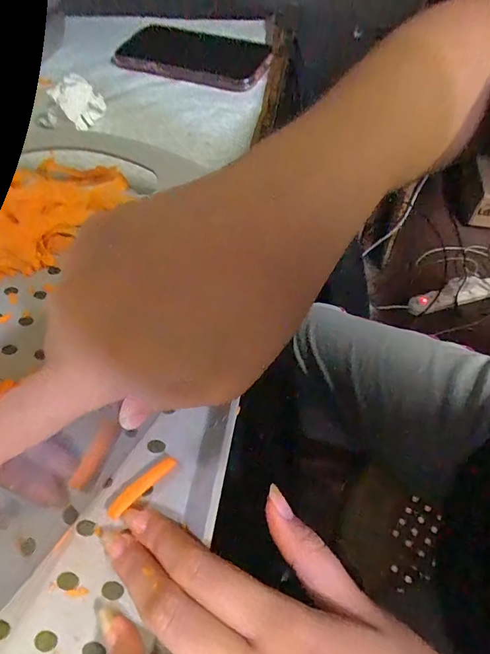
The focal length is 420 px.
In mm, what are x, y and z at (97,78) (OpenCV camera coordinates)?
(-152, -255, 427)

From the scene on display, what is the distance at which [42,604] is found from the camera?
0.575 feet

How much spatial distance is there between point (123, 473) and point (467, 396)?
0.379 metres

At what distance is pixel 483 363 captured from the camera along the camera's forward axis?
1.514 ft

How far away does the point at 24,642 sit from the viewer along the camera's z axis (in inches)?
6.61

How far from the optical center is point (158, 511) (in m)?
0.194

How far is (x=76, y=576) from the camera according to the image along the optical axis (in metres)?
0.181

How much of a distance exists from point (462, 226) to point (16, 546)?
140.6cm

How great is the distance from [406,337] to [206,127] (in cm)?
33.8

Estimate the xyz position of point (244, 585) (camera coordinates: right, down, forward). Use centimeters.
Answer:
(0.0, 9.7, 15.5)

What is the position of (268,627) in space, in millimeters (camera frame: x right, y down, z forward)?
(8, 105, 146)

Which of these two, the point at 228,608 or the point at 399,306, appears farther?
the point at 399,306

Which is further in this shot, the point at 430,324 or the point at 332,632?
the point at 430,324

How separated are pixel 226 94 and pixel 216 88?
0.013m

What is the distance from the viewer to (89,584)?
0.179 m

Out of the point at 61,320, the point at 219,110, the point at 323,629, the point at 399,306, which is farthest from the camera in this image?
the point at 399,306

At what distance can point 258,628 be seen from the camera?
0.477ft

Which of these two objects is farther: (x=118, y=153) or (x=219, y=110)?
(x=219, y=110)

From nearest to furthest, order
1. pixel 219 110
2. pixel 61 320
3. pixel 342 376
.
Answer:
pixel 61 320, pixel 219 110, pixel 342 376

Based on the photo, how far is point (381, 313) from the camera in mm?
1167

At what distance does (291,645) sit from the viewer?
0.468 ft

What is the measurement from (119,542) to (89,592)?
0.89 inches

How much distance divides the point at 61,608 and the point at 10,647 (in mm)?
22
